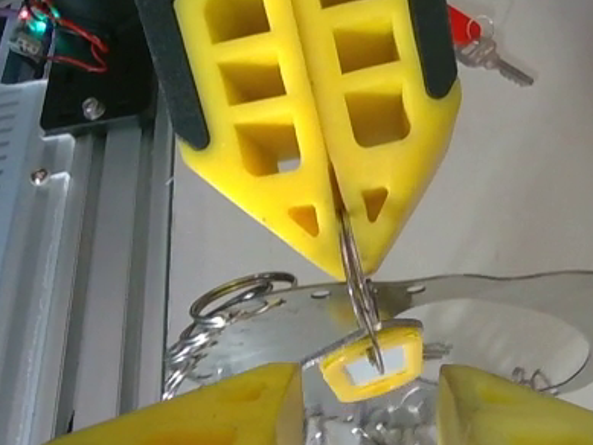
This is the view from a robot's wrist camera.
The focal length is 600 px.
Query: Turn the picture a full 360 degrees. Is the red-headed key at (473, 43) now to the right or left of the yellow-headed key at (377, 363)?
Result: Right.
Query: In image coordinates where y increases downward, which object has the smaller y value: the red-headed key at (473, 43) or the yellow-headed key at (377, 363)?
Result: The red-headed key.
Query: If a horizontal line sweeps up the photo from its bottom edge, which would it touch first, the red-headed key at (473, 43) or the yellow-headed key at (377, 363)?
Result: The yellow-headed key.
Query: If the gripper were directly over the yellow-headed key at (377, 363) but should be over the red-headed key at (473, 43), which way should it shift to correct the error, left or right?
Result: Right.
